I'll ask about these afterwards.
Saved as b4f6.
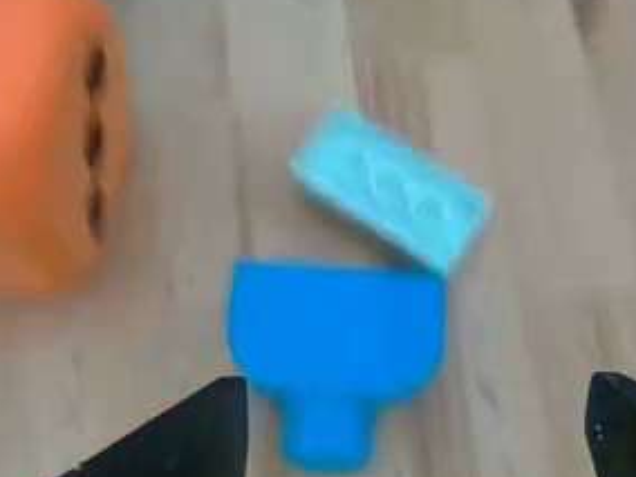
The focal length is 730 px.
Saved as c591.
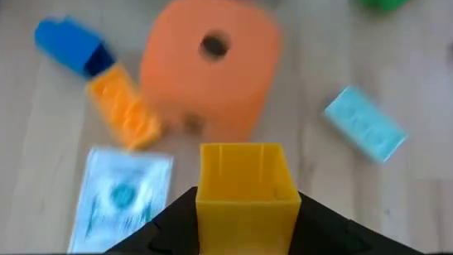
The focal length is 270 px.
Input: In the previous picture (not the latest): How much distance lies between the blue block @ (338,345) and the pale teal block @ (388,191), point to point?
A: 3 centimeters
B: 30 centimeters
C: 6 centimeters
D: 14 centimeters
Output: C
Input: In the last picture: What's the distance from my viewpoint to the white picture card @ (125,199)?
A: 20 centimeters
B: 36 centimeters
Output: A
